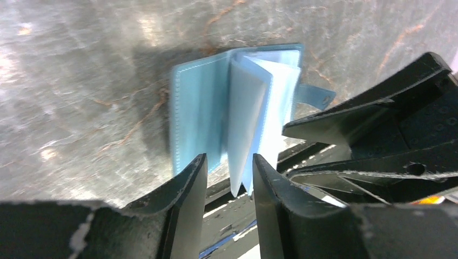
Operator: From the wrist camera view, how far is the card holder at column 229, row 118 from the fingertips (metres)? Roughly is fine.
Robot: 0.05
